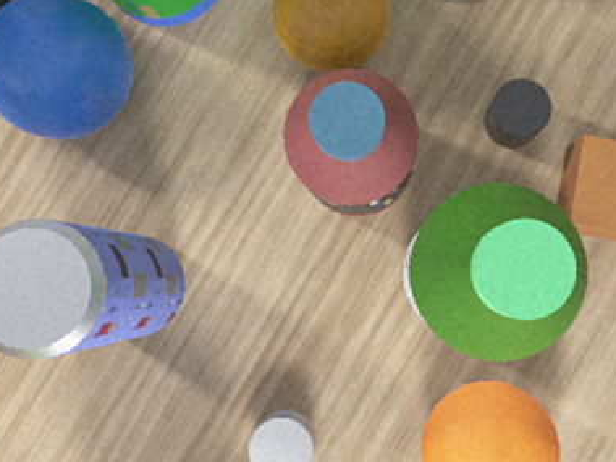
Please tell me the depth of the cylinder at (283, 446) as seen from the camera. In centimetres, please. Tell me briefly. About 42.4 centimetres.
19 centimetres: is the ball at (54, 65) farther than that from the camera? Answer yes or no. Yes
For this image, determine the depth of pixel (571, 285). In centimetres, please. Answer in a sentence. I'd estimate 24.4 centimetres.
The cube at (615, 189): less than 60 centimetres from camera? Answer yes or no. Yes
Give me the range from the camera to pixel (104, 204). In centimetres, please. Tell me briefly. Approximately 46.3 centimetres.
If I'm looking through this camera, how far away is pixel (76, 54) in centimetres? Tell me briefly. 40.0 centimetres or so.
